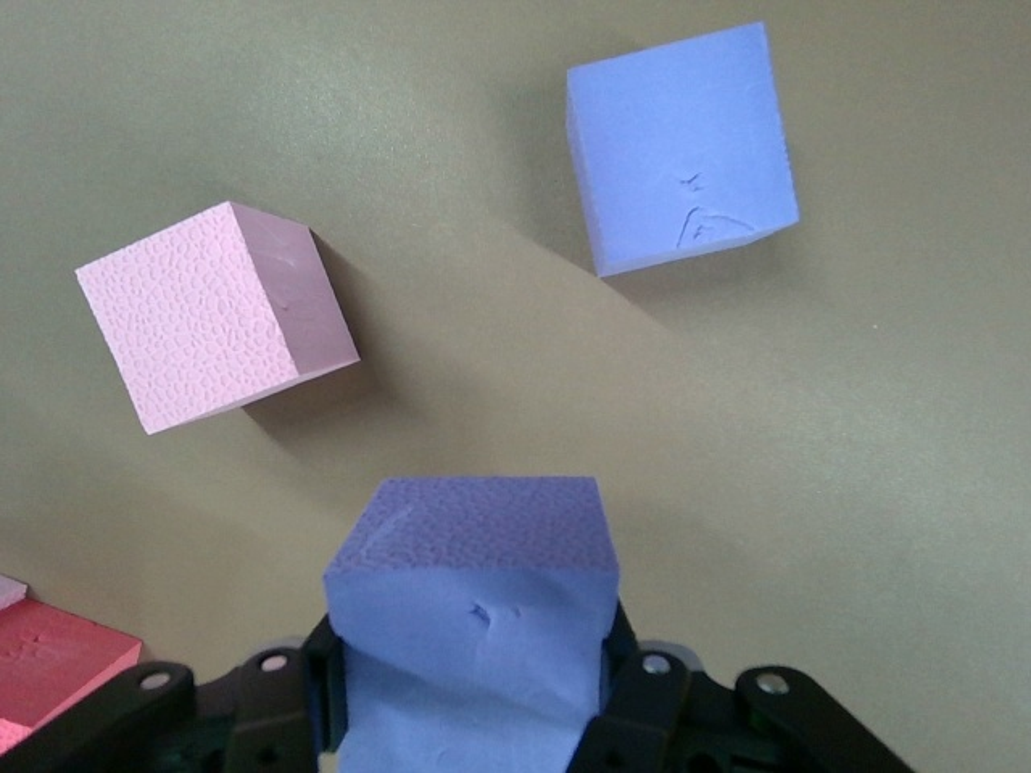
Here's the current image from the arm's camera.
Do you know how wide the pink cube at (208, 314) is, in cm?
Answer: About 8.3 cm.
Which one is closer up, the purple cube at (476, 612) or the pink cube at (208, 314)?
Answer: The purple cube.
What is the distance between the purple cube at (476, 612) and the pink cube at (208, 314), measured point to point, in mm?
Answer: About 140 mm.
